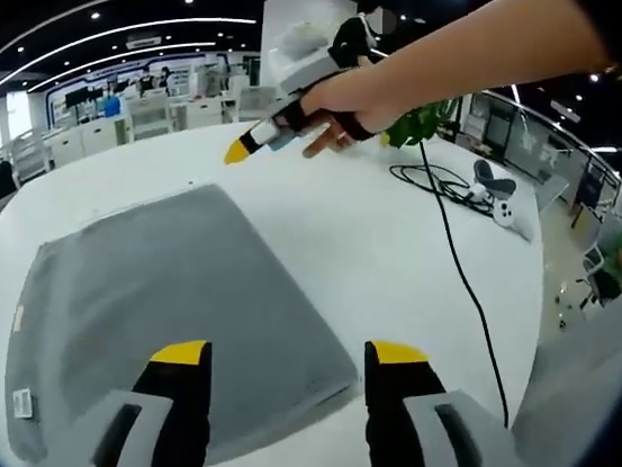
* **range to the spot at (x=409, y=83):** 16.1 centimeters
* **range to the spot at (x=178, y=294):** 20.4 centimeters
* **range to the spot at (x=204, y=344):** 9.5 centimeters
